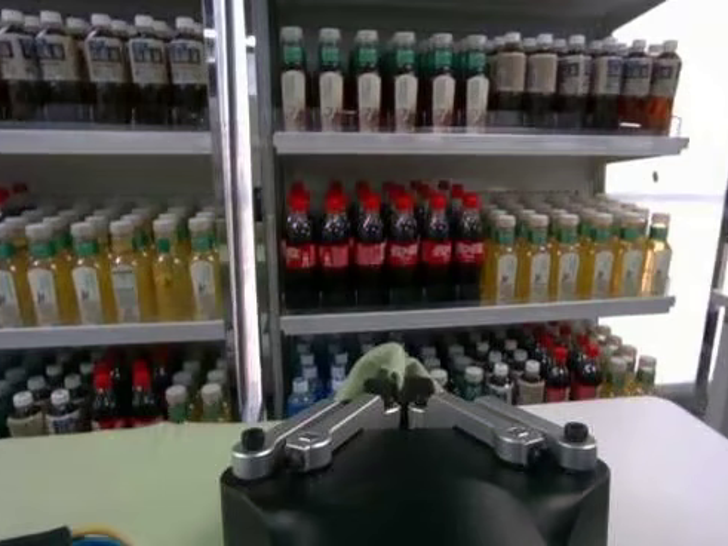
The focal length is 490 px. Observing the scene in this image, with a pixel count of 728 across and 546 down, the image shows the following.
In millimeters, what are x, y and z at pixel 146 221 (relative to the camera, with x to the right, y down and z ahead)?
(-437, -102, 1008)

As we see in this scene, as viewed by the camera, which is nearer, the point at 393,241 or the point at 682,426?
the point at 682,426

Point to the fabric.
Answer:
(384, 367)

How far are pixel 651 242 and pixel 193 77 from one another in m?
1.01

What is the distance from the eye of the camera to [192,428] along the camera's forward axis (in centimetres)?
47.5

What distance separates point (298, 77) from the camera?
0.94 metres

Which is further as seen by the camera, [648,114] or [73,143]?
[648,114]

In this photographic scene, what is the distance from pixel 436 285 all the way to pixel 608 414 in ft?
1.85

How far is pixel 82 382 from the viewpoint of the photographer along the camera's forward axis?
1.05 m

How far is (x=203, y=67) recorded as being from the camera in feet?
3.05

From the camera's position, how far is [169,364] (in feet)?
3.66

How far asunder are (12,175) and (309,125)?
74.9 centimetres

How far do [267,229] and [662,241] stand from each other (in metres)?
0.86

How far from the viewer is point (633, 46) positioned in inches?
39.70

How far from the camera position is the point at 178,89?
94.1cm

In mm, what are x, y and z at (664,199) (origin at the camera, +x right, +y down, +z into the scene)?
(1000, -243, 1582)

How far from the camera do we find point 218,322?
0.97 metres

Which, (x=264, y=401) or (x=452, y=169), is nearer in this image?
(x=264, y=401)
